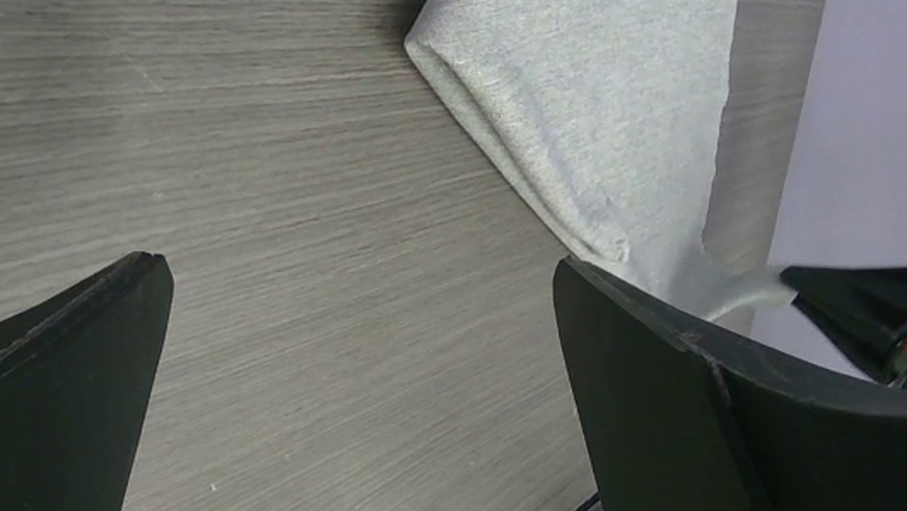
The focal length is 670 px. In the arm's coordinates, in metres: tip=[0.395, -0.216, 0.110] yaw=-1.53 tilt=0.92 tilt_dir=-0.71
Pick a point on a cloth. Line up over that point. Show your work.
Cloth: at (569, 36)
Spot straight below the gripper: (168, 187)
Gap right in the image ≈ 0.214 m
Gap up in the image ≈ 0.043 m
Image right, in the arm's axes = (cos(yaw), sin(yaw)) = (cos(-1.53), sin(-1.53)) = (0.041, -0.999)
Image up, in the arm's axes = (-sin(yaw), cos(yaw)) = (0.999, 0.041)
Move = gap right * image right + gap up * image up = 0.214 * (0.041, -0.999) + 0.043 * (0.999, 0.041) = (0.052, -0.212) m
Goal = tip + move = (0.395, -0.216) + (0.052, -0.212) = (0.447, -0.428) m
Length of the move = sqrt(0.052^2 + (-0.212)^2) = 0.218 m
Lined up before moving (within 0.02 m)? 0.218 >= 0.02, so no
